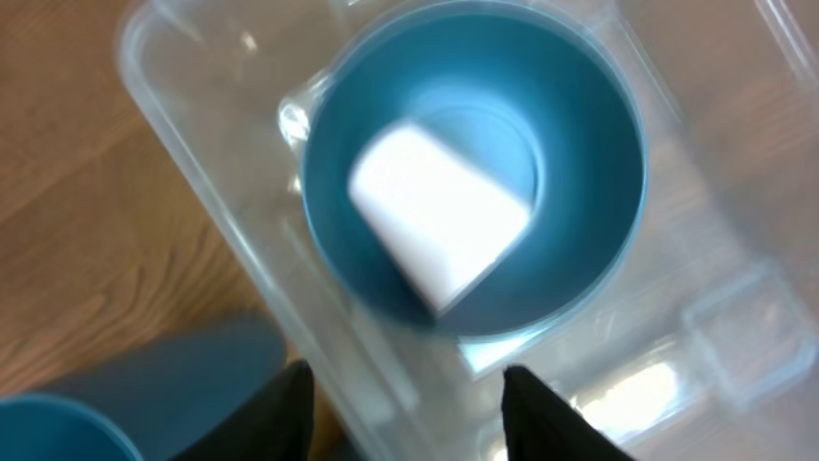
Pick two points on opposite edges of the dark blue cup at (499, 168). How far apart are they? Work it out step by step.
Real size ≈ 16.9 cm
Opposite edges: (302, 168), (645, 168)
Size in the image = 645 − 302 = 343 px
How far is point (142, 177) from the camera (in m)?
0.312
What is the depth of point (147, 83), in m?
0.307
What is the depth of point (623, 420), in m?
0.307
